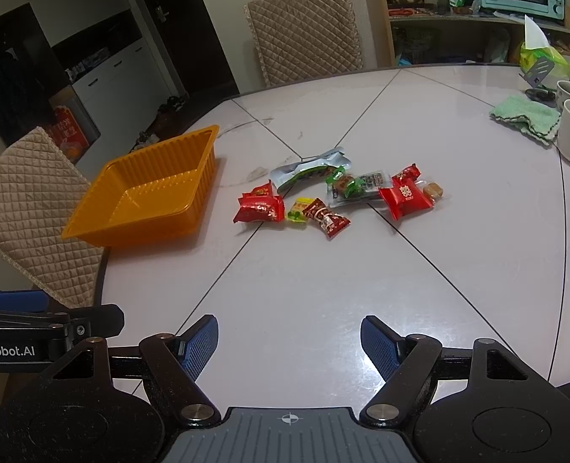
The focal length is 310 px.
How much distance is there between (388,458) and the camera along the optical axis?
41 mm

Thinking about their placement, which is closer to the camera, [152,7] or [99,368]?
[99,368]

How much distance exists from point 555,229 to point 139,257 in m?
0.59

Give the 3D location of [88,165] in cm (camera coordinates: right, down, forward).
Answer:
(-144.2, -50.0, 196.8)

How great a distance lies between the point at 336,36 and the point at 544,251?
117.7 cm

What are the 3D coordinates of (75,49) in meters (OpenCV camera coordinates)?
(-1.673, -1.474, 1.786)

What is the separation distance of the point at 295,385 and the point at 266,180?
312mm

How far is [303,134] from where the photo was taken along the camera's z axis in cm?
54.8

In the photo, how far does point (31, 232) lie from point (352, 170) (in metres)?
0.95

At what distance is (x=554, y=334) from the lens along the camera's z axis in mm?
214

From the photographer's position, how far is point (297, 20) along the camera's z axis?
108.3 cm

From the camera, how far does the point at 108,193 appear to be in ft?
1.83

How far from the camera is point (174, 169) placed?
0.57 m

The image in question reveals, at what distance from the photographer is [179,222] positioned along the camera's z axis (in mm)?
422

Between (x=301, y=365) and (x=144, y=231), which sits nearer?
(x=301, y=365)

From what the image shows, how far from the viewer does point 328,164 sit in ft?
1.43

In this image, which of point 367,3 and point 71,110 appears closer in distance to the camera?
point 367,3
